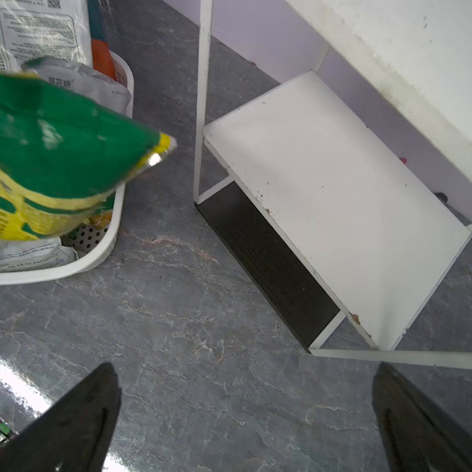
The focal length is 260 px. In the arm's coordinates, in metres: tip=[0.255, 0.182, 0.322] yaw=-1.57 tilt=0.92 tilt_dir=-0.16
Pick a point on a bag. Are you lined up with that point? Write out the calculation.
Bag: pixel (26, 154)
Going straight down, the gripper lands at: (198, 366)
Offset right in the image ≈ -0.094 m
Offset up in the image ≈ 0.078 m
Image right, in the arm's axes = (cos(yaw), sin(yaw)) = (cos(-1.57), sin(-1.57)) = (0.001, -1.000)
Image up, in the arm's axes = (-sin(yaw), cos(yaw)) = (1.000, 0.001)
Move = offset right × image right + offset up × image up = -0.094 × (0.001, -1.000) + 0.078 × (1.000, 0.001) = (0.078, 0.094) m
New position = tip + move = (0.255, 0.182) + (0.078, 0.094) = (0.333, 0.276) m
Distance to move = √(0.078² + 0.094²) = 0.122 m
Lined up (within 0.02 m)? 0.122 ≥ 0.02, so no
